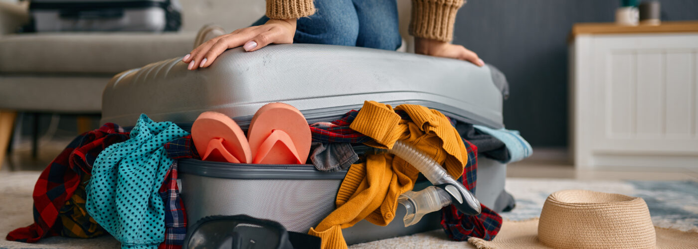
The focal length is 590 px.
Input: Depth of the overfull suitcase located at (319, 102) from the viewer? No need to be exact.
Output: ~989 mm
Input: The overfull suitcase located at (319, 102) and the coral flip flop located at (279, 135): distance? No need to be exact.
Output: ~129 mm
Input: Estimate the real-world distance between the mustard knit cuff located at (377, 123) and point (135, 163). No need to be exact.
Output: ~385 mm
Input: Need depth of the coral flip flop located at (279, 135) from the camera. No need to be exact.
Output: ~886 mm
